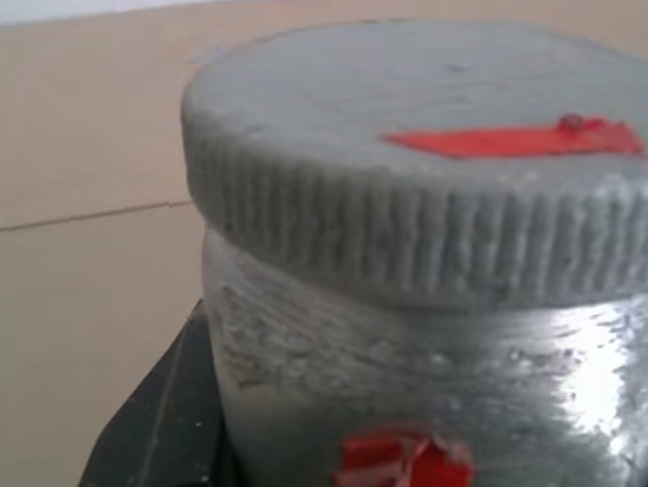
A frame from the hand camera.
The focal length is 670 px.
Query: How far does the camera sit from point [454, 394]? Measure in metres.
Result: 0.053 m
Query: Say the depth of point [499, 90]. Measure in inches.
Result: 2.4 in
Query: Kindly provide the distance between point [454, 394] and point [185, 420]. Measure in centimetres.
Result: 2.7 cm
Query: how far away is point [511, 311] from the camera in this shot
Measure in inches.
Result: 2.0 in
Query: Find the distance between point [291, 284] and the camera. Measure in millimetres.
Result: 55 mm
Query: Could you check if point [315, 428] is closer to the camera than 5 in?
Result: yes
